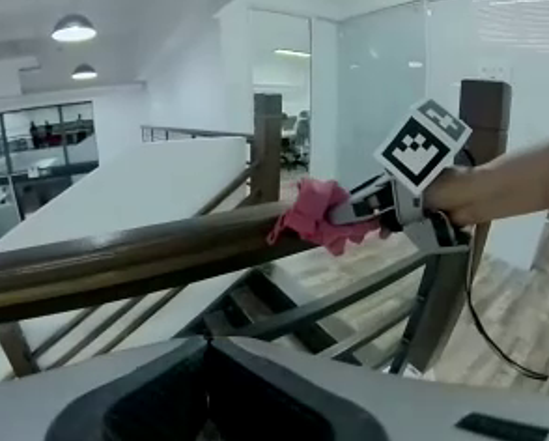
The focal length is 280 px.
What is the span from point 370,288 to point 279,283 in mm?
1461

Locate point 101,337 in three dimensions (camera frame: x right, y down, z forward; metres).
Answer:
(-1.307, 0.952, 1.873)

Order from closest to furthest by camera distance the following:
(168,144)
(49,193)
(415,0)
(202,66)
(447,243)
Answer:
(447,243), (168,144), (415,0), (202,66), (49,193)

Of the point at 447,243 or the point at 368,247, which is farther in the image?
the point at 368,247

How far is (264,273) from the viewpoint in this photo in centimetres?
222.7

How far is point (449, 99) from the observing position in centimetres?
269.0

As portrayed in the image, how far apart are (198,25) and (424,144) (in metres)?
3.47

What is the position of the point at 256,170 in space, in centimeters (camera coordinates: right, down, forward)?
(-12.7, -37.3, 212.0)

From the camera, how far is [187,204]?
1974mm

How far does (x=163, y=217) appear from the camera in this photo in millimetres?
1899

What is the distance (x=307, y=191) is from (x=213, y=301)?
6.810 feet

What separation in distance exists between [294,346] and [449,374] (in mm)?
900

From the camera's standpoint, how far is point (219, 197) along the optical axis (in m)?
2.04

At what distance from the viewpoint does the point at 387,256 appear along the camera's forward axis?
2.57 meters

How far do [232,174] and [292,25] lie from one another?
2636 millimetres

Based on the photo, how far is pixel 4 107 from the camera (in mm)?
4924

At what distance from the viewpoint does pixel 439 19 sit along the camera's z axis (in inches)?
96.12

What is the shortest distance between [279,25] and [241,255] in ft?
12.66

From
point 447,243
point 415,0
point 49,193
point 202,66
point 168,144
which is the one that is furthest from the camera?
point 49,193

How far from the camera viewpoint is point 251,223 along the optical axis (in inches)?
15.72

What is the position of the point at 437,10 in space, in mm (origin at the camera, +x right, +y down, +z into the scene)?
(1800, -2092, 2411)

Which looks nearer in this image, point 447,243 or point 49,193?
point 447,243
